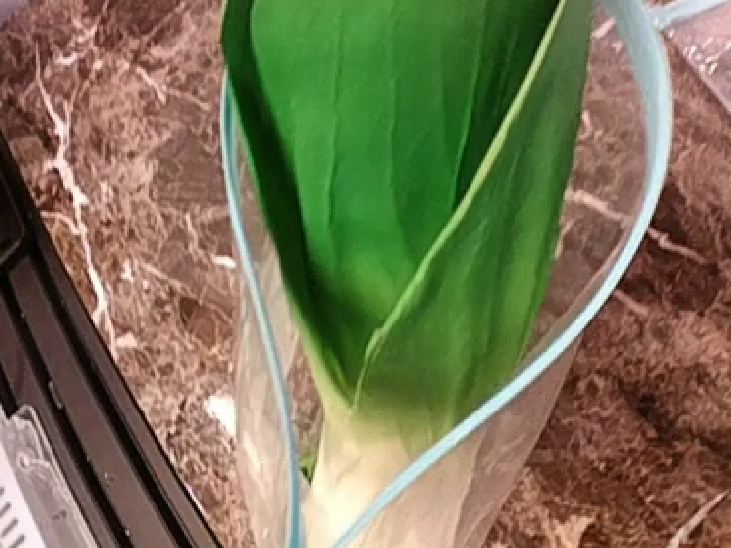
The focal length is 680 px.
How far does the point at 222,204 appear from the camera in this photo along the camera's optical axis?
13.96 inches

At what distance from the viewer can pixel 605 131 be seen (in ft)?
0.991

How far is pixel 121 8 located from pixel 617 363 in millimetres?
415

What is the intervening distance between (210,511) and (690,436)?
8.26 inches

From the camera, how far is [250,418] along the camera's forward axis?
300 mm

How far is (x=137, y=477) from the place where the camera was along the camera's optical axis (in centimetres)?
30.9

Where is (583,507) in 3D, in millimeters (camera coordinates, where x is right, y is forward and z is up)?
(86, 246, -90)

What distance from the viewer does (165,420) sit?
316mm

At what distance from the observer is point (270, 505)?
28.3 centimetres

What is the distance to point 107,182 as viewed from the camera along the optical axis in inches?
15.36

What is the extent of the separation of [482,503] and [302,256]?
0.160m

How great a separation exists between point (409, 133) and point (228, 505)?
0.749 ft

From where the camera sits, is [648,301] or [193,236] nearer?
[648,301]

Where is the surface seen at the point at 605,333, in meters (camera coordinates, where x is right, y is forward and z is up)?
(0.099, 0.269, -0.024)

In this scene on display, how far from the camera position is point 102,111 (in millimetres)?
419

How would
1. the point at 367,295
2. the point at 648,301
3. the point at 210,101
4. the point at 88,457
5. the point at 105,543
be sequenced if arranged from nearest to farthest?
the point at 367,295, the point at 648,301, the point at 105,543, the point at 88,457, the point at 210,101

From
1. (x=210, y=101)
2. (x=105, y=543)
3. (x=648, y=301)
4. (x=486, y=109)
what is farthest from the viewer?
(x=210, y=101)

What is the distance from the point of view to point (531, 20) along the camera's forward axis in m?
0.107

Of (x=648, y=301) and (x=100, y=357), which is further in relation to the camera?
(x=100, y=357)

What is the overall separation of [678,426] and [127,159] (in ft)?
1.090

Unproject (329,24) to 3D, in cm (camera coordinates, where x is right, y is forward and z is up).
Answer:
(-0.5, 10.3, 4.0)

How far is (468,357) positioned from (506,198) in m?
0.037

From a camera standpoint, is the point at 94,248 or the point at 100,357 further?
the point at 94,248
